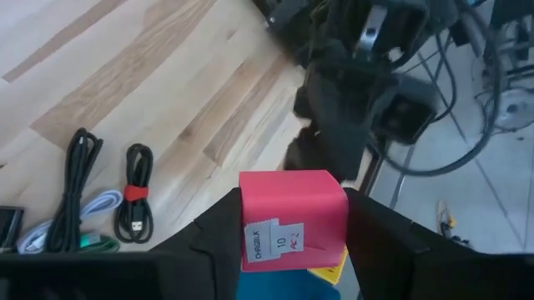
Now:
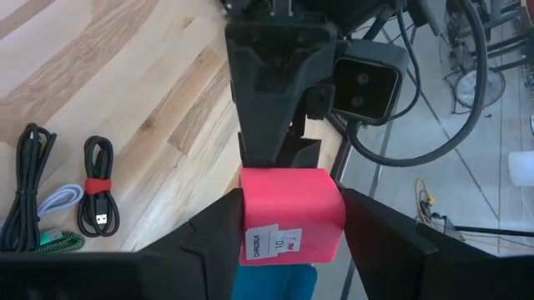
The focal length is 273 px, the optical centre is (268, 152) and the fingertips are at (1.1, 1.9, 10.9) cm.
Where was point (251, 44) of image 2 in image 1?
[335, 80]
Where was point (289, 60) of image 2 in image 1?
[360, 93]
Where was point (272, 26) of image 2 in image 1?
[356, 69]
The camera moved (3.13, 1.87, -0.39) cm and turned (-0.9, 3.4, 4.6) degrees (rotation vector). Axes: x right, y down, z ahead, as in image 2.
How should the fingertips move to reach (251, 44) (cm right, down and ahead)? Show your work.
Match in image 1: (335, 80)
Lens distortion: small
With the camera's turn undone = (335, 80) rotated by (0.9, -3.4, -4.6) degrees = (312, 72)
Parallax in x = 312 - 251 = 61 px
Pixels from centre = 312 - 268 = 44 px
Depth = (focal length · move right - pixels from centre · move ahead) / parallax = (273 · 3.13 - 44 · (-0.39)) / 61 = (854.49 - (-17.16)) / 61 = 871.65 / 61 = 14.3 cm
Right of the camera = (x - centre x) · depth / focal length = (251 - 268) · 14.3 / 273 = -0.9 cm
Down from the camera = (y - centre y) · depth / focal length = (44 - 152) · 14.3 / 273 = -5.7 cm
From the fingertips = (right, down, depth) - fingertips = (-0.9, -5.7, 14.3) - (1.1, 1.9, 10.9) = (-2.0, -7.6, 3.4) cm
Is that point where the fingertips would close? no
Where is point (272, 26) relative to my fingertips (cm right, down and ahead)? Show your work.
Match in image 1: (356, 69)
Lens distortion: small
With the camera's turn undone = (356, 69) rotated by (0.9, -3.4, -4.6) degrees = (332, 60)
Parallax in x = 332 - 272 = 60 px
Pixels from centre = 332 - 268 = 64 px
Depth = (focal length · move right - pixels from centre · move ahead) / parallax = (273 · 3.13 - 64 · (-0.39)) / 60 = (854.49 - (-24.96)) / 60 = 879.45 / 60 = 14.7 cm
Right of the camera = (x - centre x) · depth / focal length = (272 - 268) · 14.7 / 273 = 0.2 cm
Down from the camera = (y - centre y) · depth / focal length = (26 - 152) · 14.7 / 273 = -6.8 cm
From the fingertips = (right, down, depth) - fingertips = (0.2, -6.8, 14.7) - (1.1, 1.9, 10.9) = (-0.9, -8.7, 3.8) cm
Is that point where the fingertips would close? no
